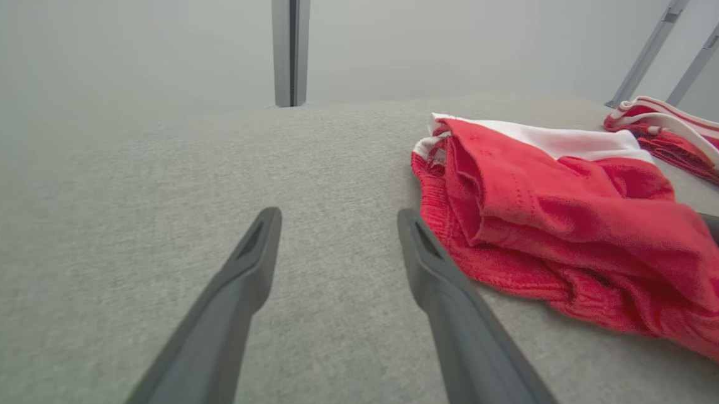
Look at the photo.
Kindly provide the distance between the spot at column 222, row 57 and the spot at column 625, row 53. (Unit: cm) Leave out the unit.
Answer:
108.5
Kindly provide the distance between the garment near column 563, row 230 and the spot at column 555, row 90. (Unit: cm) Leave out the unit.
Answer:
92.6
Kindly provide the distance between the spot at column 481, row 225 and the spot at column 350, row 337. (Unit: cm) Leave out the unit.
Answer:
7.8
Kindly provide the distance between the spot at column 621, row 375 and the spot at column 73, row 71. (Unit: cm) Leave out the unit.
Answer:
68.2
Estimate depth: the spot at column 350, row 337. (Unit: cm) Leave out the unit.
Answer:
12.5
